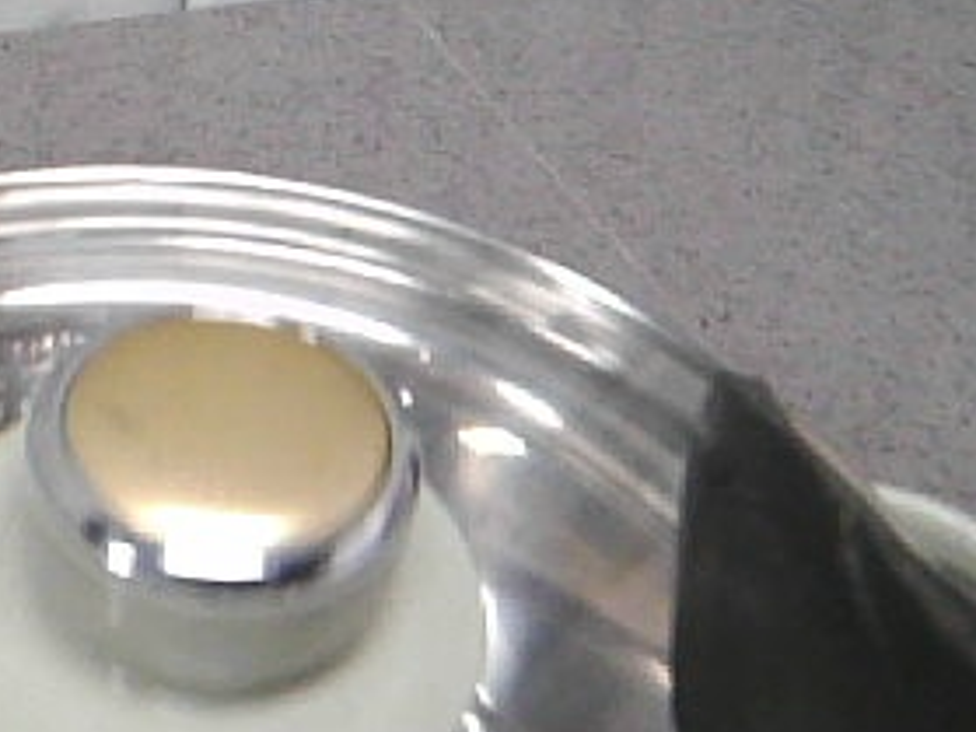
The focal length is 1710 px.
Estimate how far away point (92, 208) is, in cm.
31.7
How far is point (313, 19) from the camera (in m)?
0.645
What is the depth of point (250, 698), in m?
0.194
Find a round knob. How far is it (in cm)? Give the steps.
Pixel: (225, 464)
Edge pixels: (49, 530), (418, 470)
Size in the image = sqrt((418 - 49)**2 + (530 - 470)**2) = 374 px
Real size ~ 4.2 cm
Depth = focal length * real size / size in the image = 1710 * 4.2 / 374 = 19.2 cm
